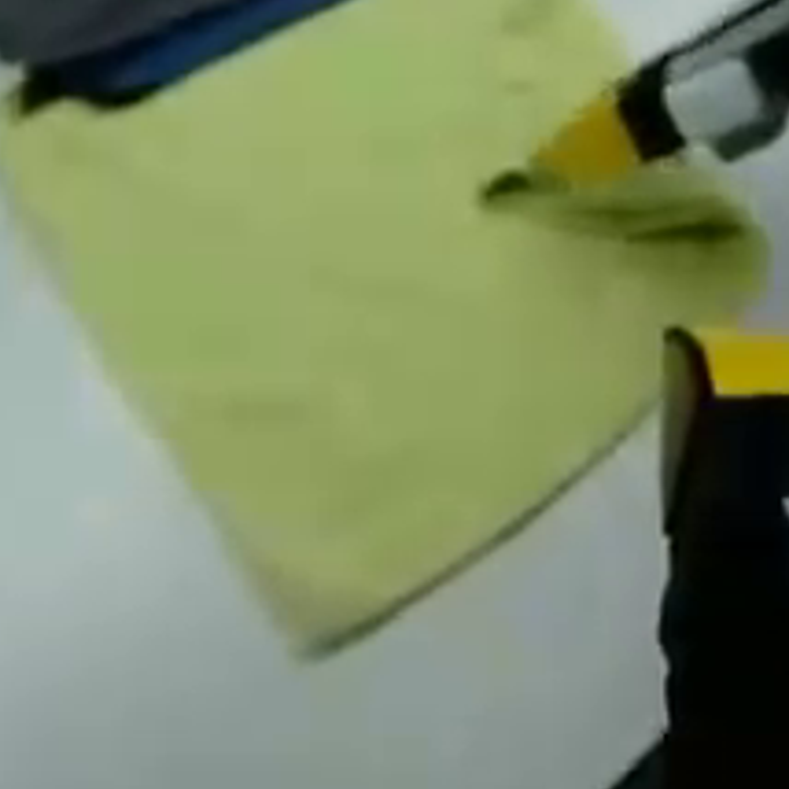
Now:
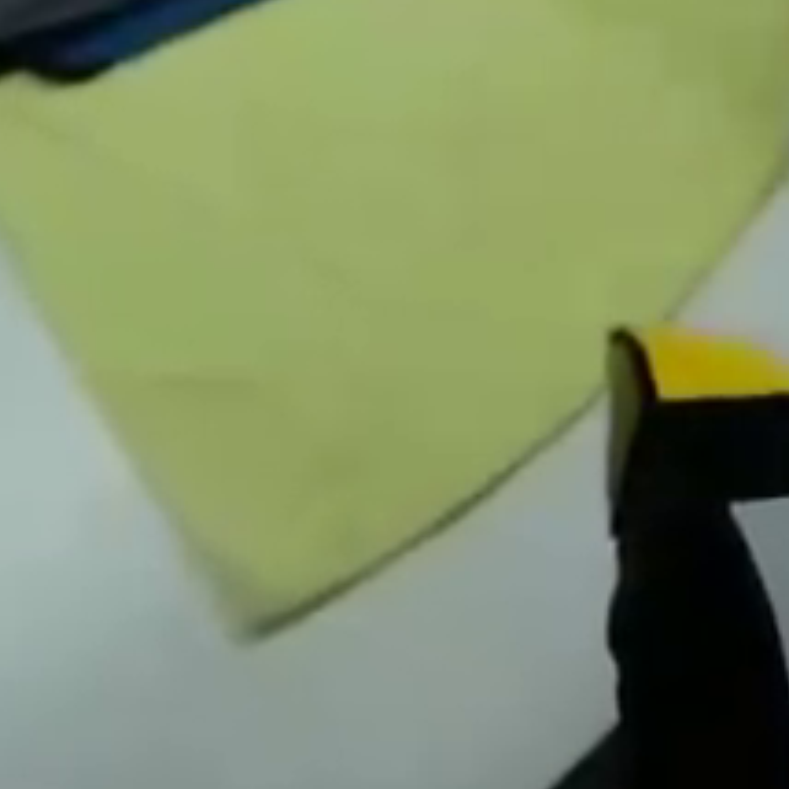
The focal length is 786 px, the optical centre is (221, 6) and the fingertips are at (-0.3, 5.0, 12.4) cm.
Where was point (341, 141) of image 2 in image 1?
[389, 159]
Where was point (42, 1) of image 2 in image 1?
[86, 26]
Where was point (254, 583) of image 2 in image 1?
[311, 600]
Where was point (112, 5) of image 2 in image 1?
[156, 27]
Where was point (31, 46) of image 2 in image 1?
[77, 71]
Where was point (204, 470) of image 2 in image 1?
[260, 490]
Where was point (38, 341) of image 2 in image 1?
[89, 366]
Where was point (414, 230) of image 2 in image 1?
[465, 247]
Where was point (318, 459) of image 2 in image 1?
[375, 476]
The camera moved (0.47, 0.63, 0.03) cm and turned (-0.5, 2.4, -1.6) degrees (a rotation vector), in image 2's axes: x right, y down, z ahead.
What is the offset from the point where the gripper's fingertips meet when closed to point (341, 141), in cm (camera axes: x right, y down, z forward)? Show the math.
In image 1: (389, 159)
Lens distortion: too large to triangulate
Depth by eye ≈ 29.6 cm
Right of the camera = (x - centre x) * depth / focal length = (341 - 221) * 29.6 / 786 = 4.5 cm
Down from the camera = (y - centre y) * depth / focal length = (141 - 6) * 29.6 / 786 = 5.1 cm
From the fingertips = (right, down, depth) - fingertips = (4.5, 5.1, 29.6) - (-0.3, 5.0, 12.4) = (4.8, 0.1, 17.2) cm
Between the fingers? no
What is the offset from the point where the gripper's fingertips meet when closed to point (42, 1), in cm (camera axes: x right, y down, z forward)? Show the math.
In image 1: (86, 26)
Lens distortion: small
Corrected for the turn = (86, 26) rotated by (0.5, -2.4, 1.6) degrees = (51, 15)
Parallax in y = 15 - 1 = 14 px
Pixels from centre = 15 - 6 = 9 px
Depth = (focal length * move down - pixels from centre * move ahead) / parallax = (786 * 0.63 - 9 * 0.03) / 14 = (495.18 - 0.27) / 14 = 494.91 / 14 = 35.4 cm
Right of the camera = (x - centre x) * depth / focal length = (42 - 221) * 35.4 / 786 = -8.1 cm
Down from the camera = (y - centre y) * depth / focal length = (1 - 6) * 35.4 / 786 = -0.2 cm
From the fingertips = (right, down, depth) - fingertips = (-8.1, -0.2, 35.4) - (-0.3, 5.0, 12.4) = (-7.8, -5.2, 23.0) cm
Between the fingers? no
